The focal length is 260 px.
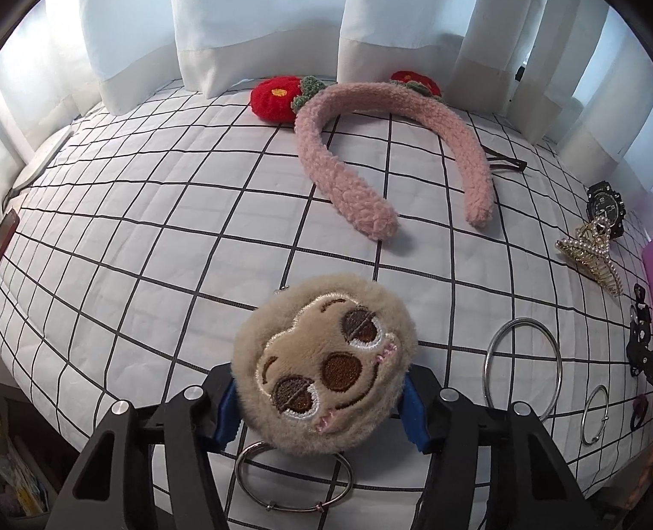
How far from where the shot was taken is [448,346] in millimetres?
123

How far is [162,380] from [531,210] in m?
0.290

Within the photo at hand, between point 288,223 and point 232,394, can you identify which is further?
point 288,223

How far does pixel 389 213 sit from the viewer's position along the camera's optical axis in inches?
5.30

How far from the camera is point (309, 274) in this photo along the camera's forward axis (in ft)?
0.455

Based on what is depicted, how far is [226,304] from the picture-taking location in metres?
0.130

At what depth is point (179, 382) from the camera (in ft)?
0.358

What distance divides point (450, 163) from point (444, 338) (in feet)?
0.469

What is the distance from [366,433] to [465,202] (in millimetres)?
158

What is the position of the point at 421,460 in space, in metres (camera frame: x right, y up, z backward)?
(0.047, -0.094, -0.095)

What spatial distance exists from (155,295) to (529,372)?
9.04 inches

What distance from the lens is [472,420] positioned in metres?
0.060

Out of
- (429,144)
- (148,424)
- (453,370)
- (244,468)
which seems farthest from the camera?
(429,144)

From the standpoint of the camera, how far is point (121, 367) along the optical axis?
0.108m

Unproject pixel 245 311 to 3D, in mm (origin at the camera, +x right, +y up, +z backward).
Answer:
(-41, -24, -128)

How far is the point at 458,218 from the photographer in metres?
0.161

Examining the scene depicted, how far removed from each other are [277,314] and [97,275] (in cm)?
15.1

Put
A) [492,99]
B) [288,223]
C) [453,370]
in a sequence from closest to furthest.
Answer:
[453,370]
[288,223]
[492,99]

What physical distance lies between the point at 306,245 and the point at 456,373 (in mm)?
107

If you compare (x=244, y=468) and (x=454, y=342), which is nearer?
(x=244, y=468)

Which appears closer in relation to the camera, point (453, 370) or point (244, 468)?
point (244, 468)

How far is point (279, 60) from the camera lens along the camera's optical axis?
240mm

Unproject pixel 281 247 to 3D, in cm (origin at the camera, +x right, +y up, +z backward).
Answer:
(-2.5, 1.0, -14.6)
